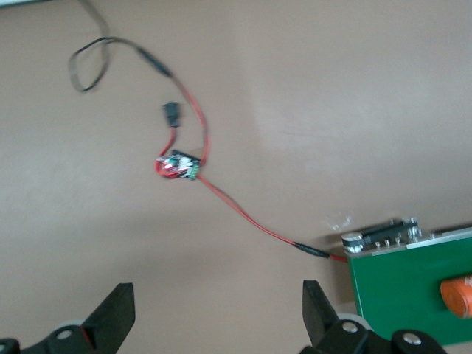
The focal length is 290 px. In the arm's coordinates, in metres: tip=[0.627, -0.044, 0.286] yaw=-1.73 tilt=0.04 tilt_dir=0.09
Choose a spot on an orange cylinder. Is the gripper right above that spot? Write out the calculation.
Orange cylinder: pixel (456, 290)
Spot straight below the gripper: (234, 209)
Offset right in the picture: about 0.294 m
Offset up in the picture: about -0.101 m
Picture right, in the arm's axes = (cos(yaw), sin(yaw)) = (cos(-1.73), sin(-1.73)) = (-0.159, -0.987)
Picture up, in the arm's axes = (-sin(yaw), cos(yaw)) = (0.987, -0.159)
Move = offset right * picture right + offset up * picture up = 0.294 * (-0.159, -0.987) + (-0.101) * (0.987, -0.159) = (-0.146, -0.274) m
Goal = tip + move = (0.627, -0.044) + (-0.146, -0.274) = (0.481, -0.318) m
Length of the move = sqrt((-0.146)^2 + (-0.274)^2) = 0.310 m
Lined up (within 0.02 m)? 0.310 >= 0.02, so no
